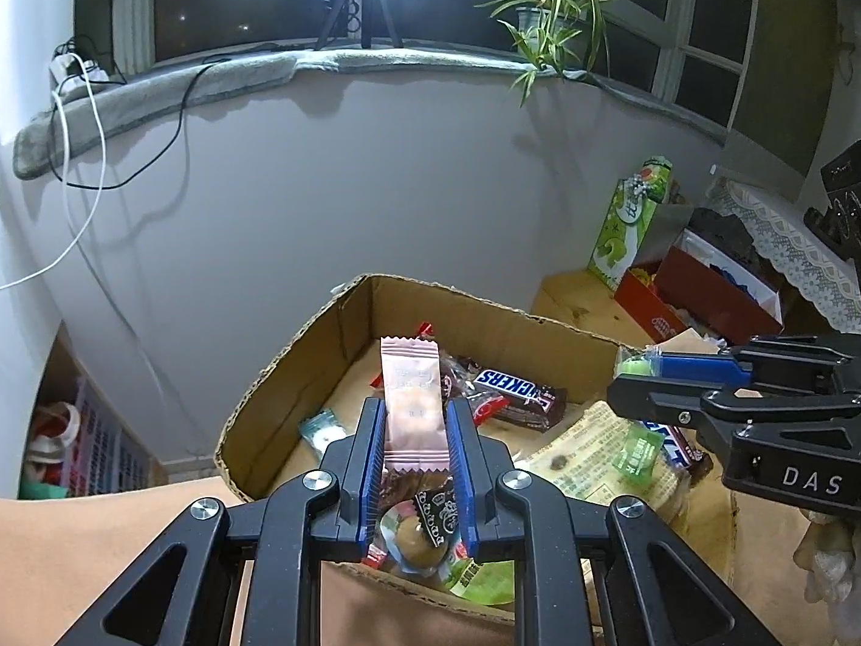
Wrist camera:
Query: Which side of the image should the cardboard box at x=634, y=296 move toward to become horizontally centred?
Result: Left.
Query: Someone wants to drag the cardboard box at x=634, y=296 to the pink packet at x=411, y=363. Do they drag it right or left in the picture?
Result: Left.
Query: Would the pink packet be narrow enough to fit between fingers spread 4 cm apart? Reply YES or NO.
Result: YES.
